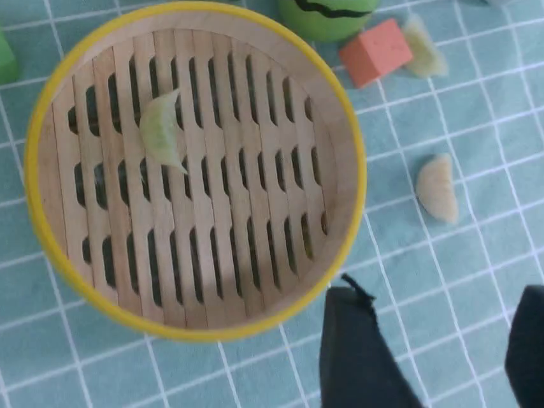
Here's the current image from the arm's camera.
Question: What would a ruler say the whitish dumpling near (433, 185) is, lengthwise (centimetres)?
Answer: approx. 4.8 centimetres

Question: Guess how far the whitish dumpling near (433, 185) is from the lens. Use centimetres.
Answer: approx. 45.0 centimetres

